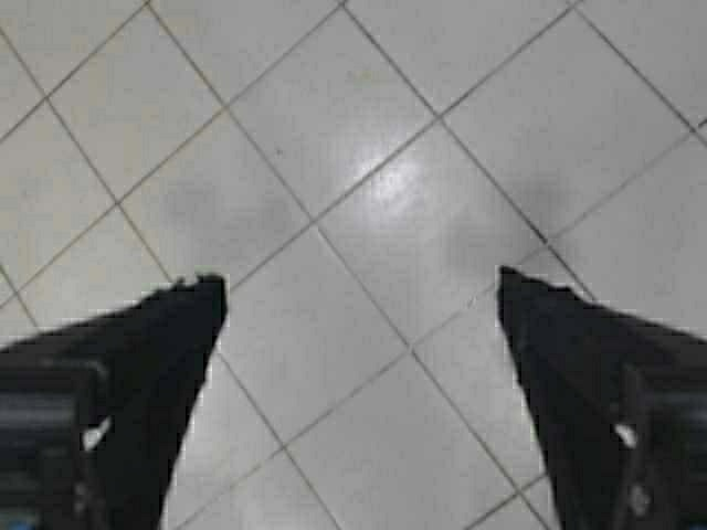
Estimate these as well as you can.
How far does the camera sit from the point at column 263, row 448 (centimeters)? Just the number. 45.7
